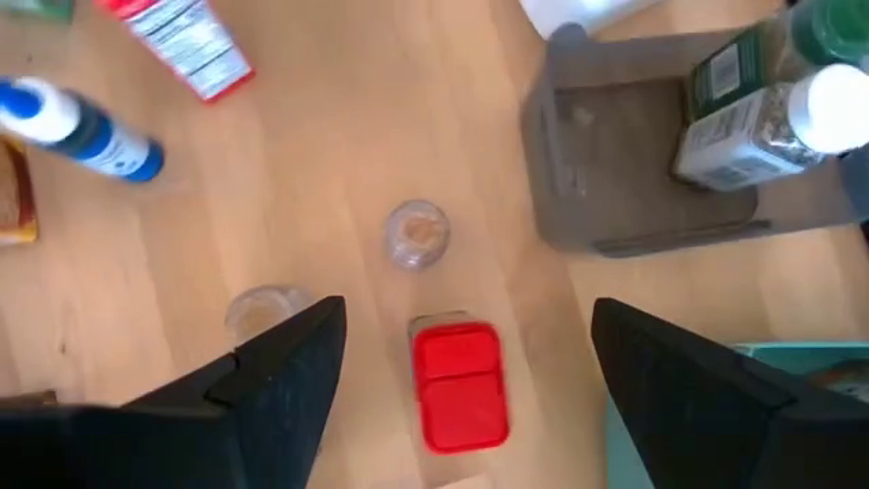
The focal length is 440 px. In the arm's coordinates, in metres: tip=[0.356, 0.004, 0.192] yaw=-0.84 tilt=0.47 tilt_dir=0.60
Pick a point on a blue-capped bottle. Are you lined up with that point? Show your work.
Blue-capped bottle: pixel (49, 116)
Going straight down, the gripper lands at: (428, 299)
Error right in the picture ≈ -0.189 m
Error up in the picture ≈ 0.090 m
Picture right, in the arm's axes = (cos(yaw), sin(yaw)) = (cos(-0.84), sin(-0.84)) = (0.667, -0.745)
Picture up, in the arm's axes = (-sin(yaw), cos(yaw)) = (0.745, 0.667)
Move = error right · picture right + error up · picture up = -0.189 · (0.667, -0.745) + 0.090 · (0.745, 0.667) = (-0.059, 0.201) m
Target = tip + move = (0.356, 0.004) + (-0.059, 0.201) = (0.297, 0.205) m
Distance to move = √((-0.059)² + 0.201²) = 0.209 m
Lined up (within 0.02 m)? 0.209 ≥ 0.02, so no
